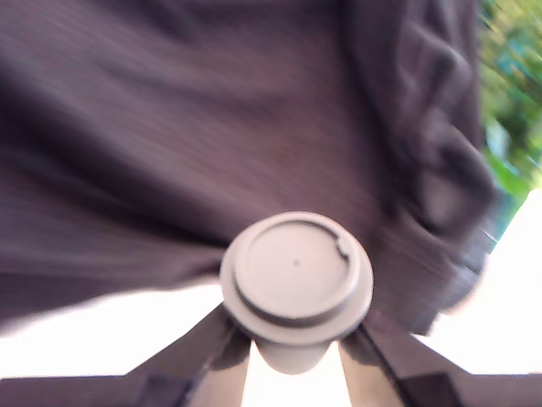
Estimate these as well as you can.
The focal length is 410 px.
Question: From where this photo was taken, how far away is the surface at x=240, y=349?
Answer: 0.108 m

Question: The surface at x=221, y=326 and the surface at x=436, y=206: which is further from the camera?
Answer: The surface at x=436, y=206

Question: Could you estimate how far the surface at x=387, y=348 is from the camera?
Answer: 0.088 m

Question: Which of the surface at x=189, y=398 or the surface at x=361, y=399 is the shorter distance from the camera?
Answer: The surface at x=189, y=398

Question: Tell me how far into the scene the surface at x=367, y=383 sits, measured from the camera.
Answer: 0.093 m

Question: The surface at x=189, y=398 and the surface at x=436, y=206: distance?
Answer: 0.293 m

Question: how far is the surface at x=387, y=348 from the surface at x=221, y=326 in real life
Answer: 0.039 m

